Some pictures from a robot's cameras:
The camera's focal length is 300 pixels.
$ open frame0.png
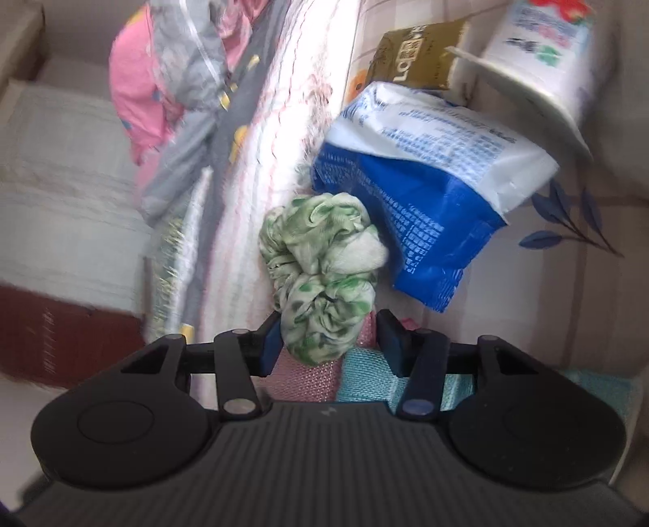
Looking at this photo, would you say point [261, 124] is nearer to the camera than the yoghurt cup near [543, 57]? no
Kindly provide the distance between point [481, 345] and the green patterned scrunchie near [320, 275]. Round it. about 0.07 m
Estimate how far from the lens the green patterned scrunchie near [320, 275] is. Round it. about 0.12 m
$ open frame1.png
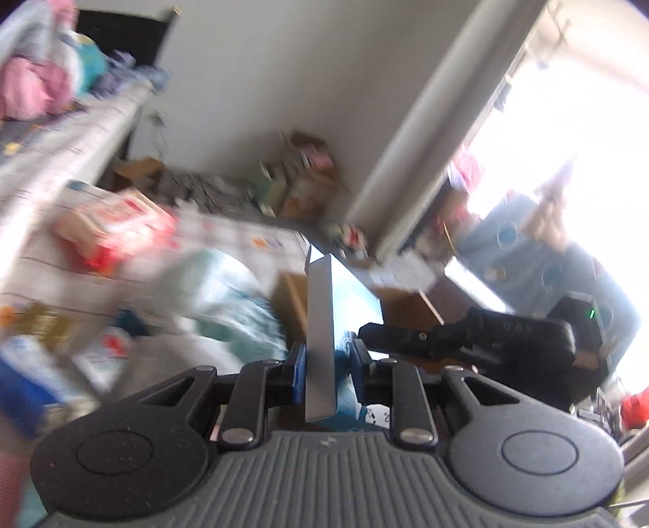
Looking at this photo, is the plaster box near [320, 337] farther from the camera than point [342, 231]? no
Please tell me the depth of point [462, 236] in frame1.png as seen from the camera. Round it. about 2.53 m
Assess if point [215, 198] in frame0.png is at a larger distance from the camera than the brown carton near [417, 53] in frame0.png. yes
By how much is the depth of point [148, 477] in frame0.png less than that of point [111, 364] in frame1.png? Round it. 0.19 m
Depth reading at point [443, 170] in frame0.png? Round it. about 0.11 m
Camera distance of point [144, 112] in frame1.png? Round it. about 1.35 m
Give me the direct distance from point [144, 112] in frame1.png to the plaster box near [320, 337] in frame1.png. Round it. about 1.90 m
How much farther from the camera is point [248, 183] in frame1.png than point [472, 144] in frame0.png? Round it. 1.78 m
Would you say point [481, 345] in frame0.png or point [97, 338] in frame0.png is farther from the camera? point [97, 338] in frame0.png
